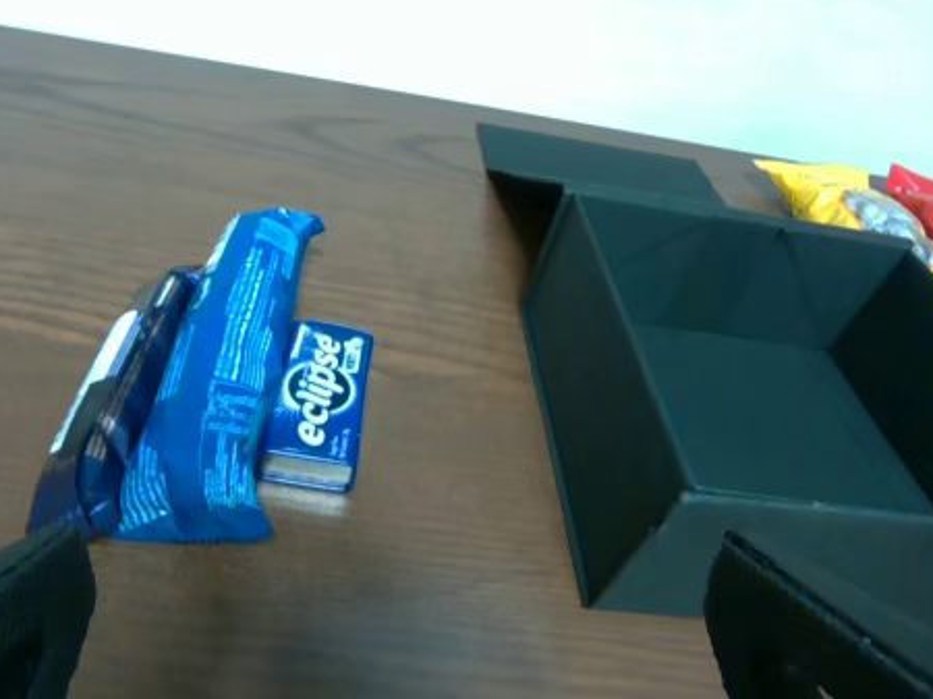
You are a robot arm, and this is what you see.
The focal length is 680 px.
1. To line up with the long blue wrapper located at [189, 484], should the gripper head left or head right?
Left
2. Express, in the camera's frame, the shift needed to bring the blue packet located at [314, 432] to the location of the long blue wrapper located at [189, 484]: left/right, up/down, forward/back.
Left 39mm, down 12mm and back 37mm
